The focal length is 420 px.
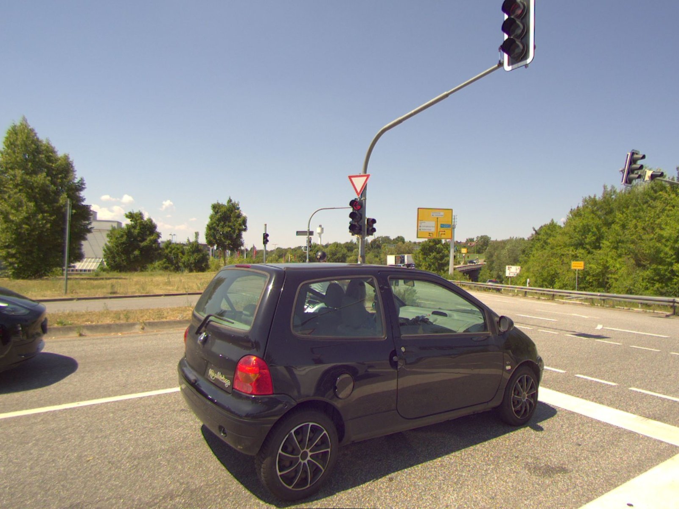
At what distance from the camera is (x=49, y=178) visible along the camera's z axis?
74.3ft

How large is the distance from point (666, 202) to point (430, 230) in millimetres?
23373

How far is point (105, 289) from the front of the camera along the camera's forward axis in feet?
48.3

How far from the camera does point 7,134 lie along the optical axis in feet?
71.4

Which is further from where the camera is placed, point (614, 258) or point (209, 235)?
point (209, 235)

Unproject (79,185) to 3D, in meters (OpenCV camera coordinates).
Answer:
(-15.02, -3.86, 23.97)

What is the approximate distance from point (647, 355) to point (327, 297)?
21.2ft

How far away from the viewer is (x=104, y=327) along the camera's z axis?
287 inches

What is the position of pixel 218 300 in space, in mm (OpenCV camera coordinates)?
(-872, 316, 2984)

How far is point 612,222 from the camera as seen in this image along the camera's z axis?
1467 inches

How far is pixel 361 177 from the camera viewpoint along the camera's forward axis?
14135 mm

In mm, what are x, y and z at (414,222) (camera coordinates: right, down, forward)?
(8796, -3628, 49316)

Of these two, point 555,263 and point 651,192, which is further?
point 555,263

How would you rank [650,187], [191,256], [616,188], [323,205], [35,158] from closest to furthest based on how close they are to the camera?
[35,158], [323,205], [650,187], [616,188], [191,256]

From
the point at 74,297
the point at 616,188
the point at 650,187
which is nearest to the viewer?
the point at 74,297

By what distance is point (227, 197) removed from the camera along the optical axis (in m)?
45.1

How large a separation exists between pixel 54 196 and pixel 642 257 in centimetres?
3881

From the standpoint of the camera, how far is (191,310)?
10.8 feet

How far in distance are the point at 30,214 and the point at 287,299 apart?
2475cm

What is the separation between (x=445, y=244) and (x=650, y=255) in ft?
109

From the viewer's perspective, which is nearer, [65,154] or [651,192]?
[65,154]

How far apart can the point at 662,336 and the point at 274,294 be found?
1085 centimetres

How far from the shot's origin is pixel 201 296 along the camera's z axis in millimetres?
3262
